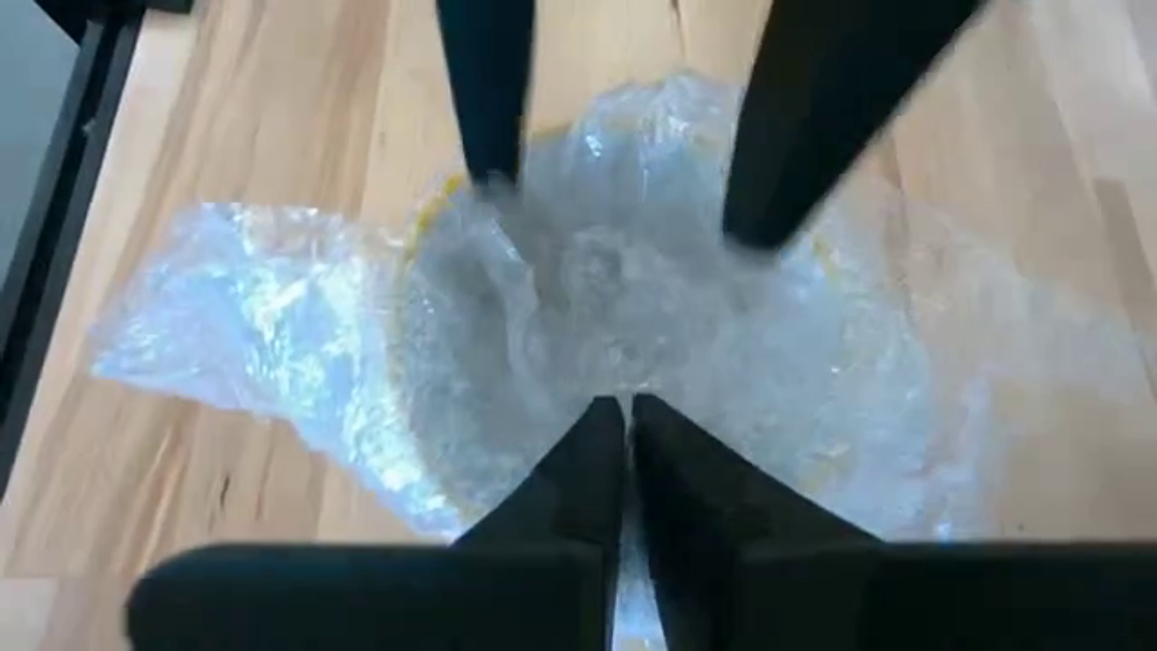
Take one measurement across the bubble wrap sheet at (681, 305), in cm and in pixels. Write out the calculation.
True size ~ 34.4 cm
Edges: (111, 303), (1087, 307)
Size in the image = sqrt((1087 - 111)**2 + (307 - 303)**2) = 976 px
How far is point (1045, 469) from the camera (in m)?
0.20
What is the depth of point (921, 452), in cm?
19.6
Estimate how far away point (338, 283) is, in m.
0.19
